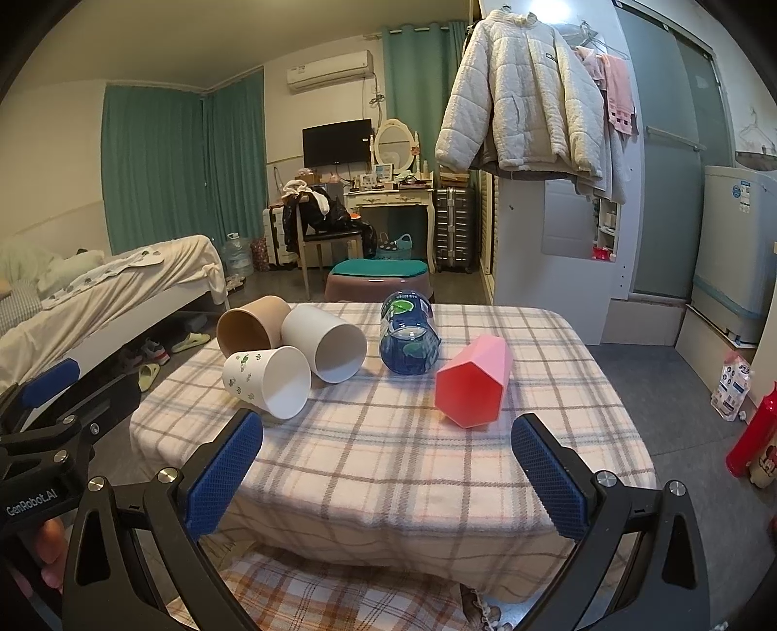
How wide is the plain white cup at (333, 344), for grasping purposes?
59 millimeters
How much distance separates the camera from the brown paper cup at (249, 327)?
405 millimeters
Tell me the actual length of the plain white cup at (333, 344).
113 millimeters
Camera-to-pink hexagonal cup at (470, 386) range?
247 millimeters
